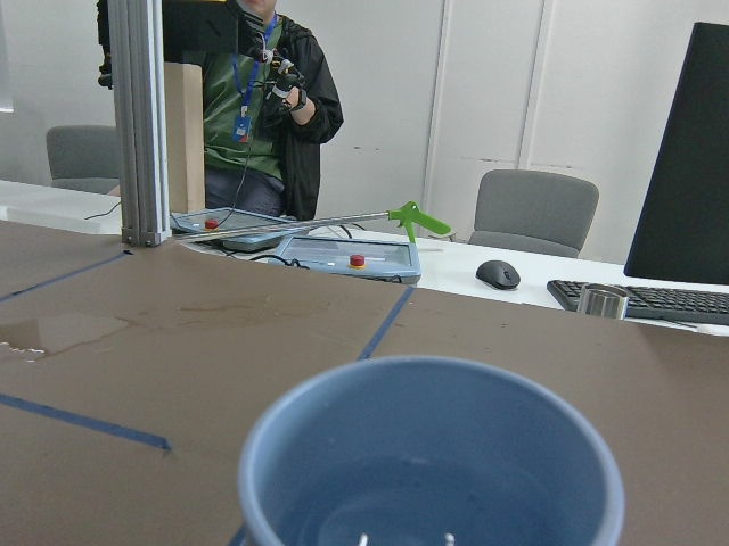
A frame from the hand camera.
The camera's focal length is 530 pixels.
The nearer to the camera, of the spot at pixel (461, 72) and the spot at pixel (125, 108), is the spot at pixel (125, 108).
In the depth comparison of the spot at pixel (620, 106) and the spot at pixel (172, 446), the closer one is the spot at pixel (172, 446).
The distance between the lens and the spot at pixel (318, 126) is 1.78 meters.
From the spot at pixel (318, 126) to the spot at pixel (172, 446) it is 1.55 meters.
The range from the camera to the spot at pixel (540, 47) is 2.28 meters.
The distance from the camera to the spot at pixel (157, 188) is 0.74 meters.
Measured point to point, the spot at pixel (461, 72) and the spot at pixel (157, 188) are 1.96 meters apart.
